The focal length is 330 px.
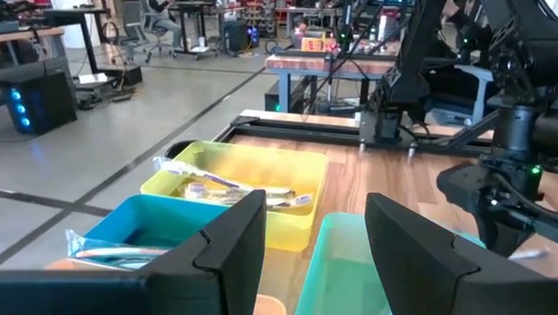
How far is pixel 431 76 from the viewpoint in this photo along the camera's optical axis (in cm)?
206.2

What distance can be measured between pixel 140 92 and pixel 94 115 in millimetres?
859

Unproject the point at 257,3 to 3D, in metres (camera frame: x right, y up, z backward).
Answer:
(-0.334, 2.466, -5.174)

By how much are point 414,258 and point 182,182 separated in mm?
547

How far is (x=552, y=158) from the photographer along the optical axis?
12.91 inches

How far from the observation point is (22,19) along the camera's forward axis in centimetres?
289.0

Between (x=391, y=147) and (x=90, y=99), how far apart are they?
12.733 feet

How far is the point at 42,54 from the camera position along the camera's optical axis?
3.244 m

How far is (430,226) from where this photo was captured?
77 mm

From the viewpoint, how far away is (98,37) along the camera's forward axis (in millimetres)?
4464

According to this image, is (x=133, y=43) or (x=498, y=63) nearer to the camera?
(x=498, y=63)

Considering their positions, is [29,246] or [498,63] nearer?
[498,63]

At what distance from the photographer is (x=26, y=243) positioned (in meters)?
1.726

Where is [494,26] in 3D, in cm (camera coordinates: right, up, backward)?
(27.0, 16.4, -39.4)

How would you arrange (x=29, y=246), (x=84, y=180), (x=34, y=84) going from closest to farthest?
1. (x=29, y=246)
2. (x=84, y=180)
3. (x=34, y=84)

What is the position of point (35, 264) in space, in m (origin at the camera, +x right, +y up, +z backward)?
(-1.181, -0.518, -1.593)

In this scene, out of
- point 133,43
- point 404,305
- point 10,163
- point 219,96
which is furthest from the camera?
point 133,43

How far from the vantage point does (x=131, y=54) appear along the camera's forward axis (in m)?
5.214

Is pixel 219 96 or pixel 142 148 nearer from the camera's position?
pixel 142 148

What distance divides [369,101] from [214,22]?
5339mm

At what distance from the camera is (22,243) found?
5.666ft

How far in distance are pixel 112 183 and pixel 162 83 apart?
265.7cm
